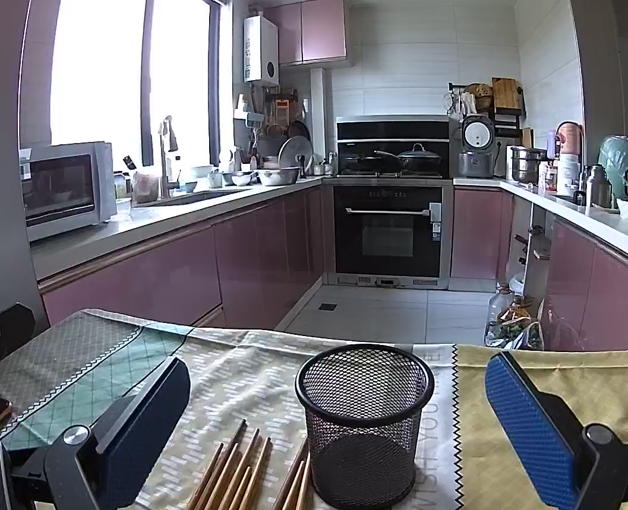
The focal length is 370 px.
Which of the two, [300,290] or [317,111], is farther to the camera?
[317,111]

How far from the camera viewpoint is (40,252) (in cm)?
68.7

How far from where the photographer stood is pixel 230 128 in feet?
7.929

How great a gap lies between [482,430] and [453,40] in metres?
3.078

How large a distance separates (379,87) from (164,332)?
282.1 cm

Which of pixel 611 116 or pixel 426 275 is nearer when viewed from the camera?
pixel 611 116

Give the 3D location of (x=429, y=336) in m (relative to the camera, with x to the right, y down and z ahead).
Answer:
(0.629, 0.445, 1.888)

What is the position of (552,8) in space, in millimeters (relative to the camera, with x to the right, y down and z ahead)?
(1379, -1475, 1434)

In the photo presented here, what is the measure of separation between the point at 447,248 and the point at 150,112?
208.6 centimetres

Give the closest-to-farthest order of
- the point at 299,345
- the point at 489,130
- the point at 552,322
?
the point at 299,345, the point at 552,322, the point at 489,130

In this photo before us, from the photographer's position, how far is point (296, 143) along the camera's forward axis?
8.037 ft

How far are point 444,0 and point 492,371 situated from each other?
126.75 inches

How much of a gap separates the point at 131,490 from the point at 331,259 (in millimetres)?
2622

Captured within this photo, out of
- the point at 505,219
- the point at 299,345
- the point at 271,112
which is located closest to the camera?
the point at 299,345

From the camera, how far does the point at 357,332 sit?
1.995m

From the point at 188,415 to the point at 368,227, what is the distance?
2297mm

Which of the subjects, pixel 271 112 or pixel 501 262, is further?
pixel 271 112

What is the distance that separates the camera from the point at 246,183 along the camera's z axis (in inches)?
84.31

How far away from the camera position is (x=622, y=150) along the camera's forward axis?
1132 mm

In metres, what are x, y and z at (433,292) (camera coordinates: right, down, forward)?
(0.836, 0.263, 2.459)

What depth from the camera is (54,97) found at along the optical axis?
115.4cm

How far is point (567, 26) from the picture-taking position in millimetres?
1303

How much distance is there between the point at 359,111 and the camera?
286.3cm
